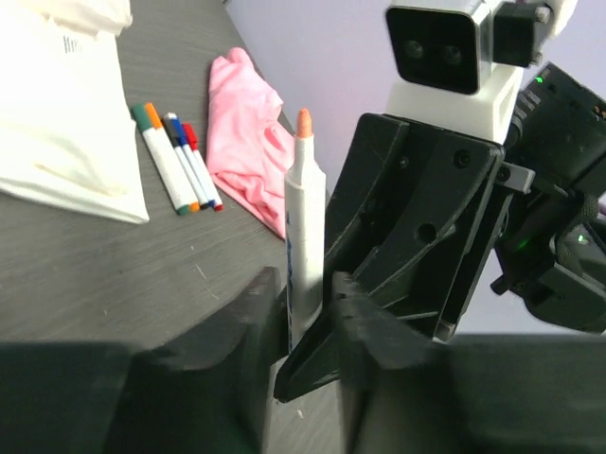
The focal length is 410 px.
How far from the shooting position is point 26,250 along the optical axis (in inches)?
10.55

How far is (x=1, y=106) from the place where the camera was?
0.871ft

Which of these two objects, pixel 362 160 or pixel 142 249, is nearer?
pixel 362 160

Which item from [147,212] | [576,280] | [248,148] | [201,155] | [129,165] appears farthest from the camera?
[248,148]

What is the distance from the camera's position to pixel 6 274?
0.252m

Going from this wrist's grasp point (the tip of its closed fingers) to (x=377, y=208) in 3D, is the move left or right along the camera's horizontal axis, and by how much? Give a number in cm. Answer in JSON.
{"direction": "right", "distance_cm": 3.3}

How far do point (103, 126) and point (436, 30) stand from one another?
273 mm

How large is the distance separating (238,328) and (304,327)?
6.2 cm

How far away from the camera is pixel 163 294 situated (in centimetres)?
33.9

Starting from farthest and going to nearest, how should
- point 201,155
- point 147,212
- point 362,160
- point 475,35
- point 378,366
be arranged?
1. point 201,155
2. point 147,212
3. point 362,160
4. point 475,35
5. point 378,366

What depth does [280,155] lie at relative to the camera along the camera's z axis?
58.7 centimetres

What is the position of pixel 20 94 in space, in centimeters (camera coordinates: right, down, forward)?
(-19.6, -9.2, 28.5)

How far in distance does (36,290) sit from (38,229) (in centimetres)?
4.5

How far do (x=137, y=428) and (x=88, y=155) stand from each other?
30.9 cm

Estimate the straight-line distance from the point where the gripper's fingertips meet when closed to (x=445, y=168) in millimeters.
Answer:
71

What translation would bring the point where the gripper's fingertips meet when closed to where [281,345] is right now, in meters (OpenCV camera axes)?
(-0.009, 0.027, 0.010)

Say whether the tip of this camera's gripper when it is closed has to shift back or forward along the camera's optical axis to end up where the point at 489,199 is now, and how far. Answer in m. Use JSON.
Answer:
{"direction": "forward", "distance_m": 0.027}

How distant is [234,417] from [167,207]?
344mm

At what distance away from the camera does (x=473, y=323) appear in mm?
697

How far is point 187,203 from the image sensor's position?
39.7 centimetres

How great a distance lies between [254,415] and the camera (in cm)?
9.3

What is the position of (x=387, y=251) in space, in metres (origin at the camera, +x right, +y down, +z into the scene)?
(0.034, 0.010, 0.161)

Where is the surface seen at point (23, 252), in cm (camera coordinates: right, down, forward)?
(-18.1, 1.6, 26.6)

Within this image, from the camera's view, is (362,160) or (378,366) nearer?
(378,366)

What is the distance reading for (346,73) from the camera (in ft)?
2.286

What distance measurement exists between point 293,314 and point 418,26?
125 mm

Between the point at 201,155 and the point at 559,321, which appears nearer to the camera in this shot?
the point at 559,321
